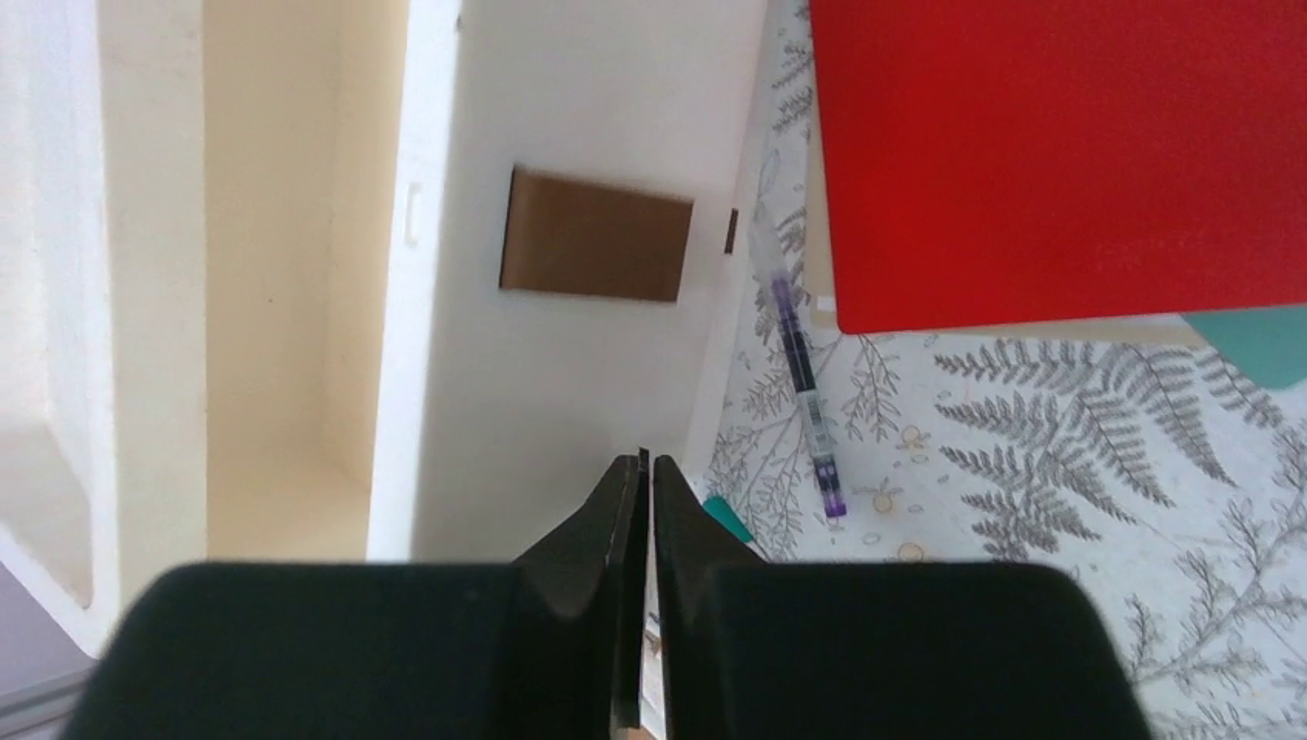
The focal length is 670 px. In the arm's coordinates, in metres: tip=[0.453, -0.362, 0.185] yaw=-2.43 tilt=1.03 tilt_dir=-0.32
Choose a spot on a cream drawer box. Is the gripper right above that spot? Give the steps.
Cream drawer box: at (287, 393)
Going straight down, the gripper lands at: (646, 460)
Error right in the image ≈ -0.155 m
Error up in the image ≈ 0.008 m
Image right, in the arm's axes = (cos(yaw), sin(yaw)) = (cos(-2.43), sin(-2.43)) = (-0.757, -0.653)
Image up, in the arm's axes = (-sin(yaw), cos(yaw)) = (0.653, -0.757)
Move = error right · image right + error up · image up = -0.155 · (-0.757, -0.653) + 0.008 · (0.653, -0.757) = (0.123, 0.095) m
Goal = tip + move = (0.453, -0.362) + (0.123, 0.095) = (0.576, -0.267) m
Length of the move = √(0.123² + 0.095²) = 0.155 m
Lined up (within 0.02 m)? 0.155 ≥ 0.02, so no
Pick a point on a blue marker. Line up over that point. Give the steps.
Blue marker: at (769, 261)
Going straight down, the gripper lands at: (646, 460)
Error right in the image ≈ -0.069 m (as if seen from straight overhead; perspective puts the point's pixel right of the landing spot)
Error up in the image ≈ 0.066 m
Image right, in the arm's axes = (cos(yaw), sin(yaw)) = (cos(-2.43), sin(-2.43)) = (-0.757, -0.653)
Image up, in the arm's axes = (-sin(yaw), cos(yaw)) = (0.653, -0.757)
Move = error right · image right + error up · image up = -0.069 · (-0.757, -0.653) + 0.066 · (0.653, -0.757) = (0.095, -0.005) m
Goal = tip + move = (0.453, -0.362) + (0.095, -0.005) = (0.548, -0.367) m
Length of the move = √(0.095² + (-0.005)²) = 0.095 m
Lined up already (within 0.02 m)? 0.095 ≥ 0.02, so no
